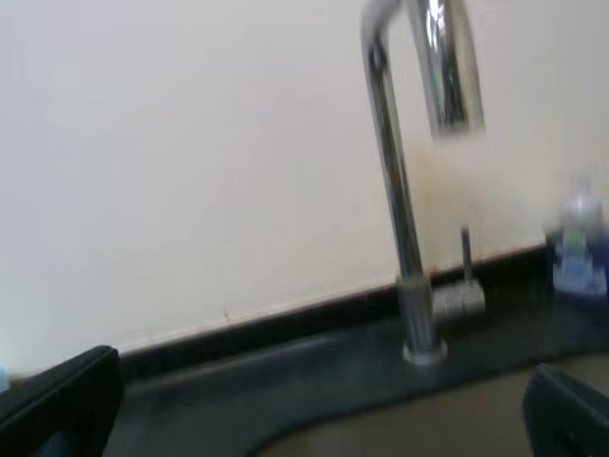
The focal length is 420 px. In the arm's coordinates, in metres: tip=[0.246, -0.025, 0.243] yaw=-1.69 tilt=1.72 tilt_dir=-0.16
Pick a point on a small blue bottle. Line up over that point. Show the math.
Small blue bottle: pixel (581, 260)
Going straight down, the gripper lands: below the picture
Error right in the picture ≈ 0.234 m
Error up in the picture ≈ 0.336 m
Picture right, in the arm's axes = (cos(yaw), sin(yaw)) = (cos(-1.69), sin(-1.69)) = (-0.119, -0.993)
Picture up, in the arm's axes = (-sin(yaw), cos(yaw)) = (0.993, -0.119)
Move = error right × picture right + error up × picture up = 0.234 × (-0.119, -0.993) + 0.336 × (0.993, -0.119) = (0.306, -0.272) m
Goal = tip + move = (0.246, -0.025) + (0.306, -0.272) = (0.552, -0.297) m
Distance to move = √(0.306² + (-0.272)²) = 0.409 m
Lined up to begin with (within 0.02 m)? 0.409 ≥ 0.02, so no
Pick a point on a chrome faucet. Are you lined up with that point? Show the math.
Chrome faucet: pixel (396, 179)
Going straight down, the gripper lands: below the picture
Error right in the picture ≈ 0.057 m
Error up in the picture ≈ 0.312 m
Picture right, in the arm's axes = (cos(yaw), sin(yaw)) = (cos(-1.69), sin(-1.69)) = (-0.119, -0.993)
Picture up, in the arm's axes = (-sin(yaw), cos(yaw)) = (0.993, -0.119)
Move = error right × picture right + error up × picture up = 0.057 × (-0.119, -0.993) + 0.312 × (0.993, -0.119) = (0.303, -0.094) m
Goal = tip + move = (0.246, -0.025) + (0.303, -0.094) = (0.549, -0.119) m
Distance to move = √(0.303² + (-0.094)²) = 0.317 m
Lined up (within 0.02 m)? 0.317 ≥ 0.02, so no
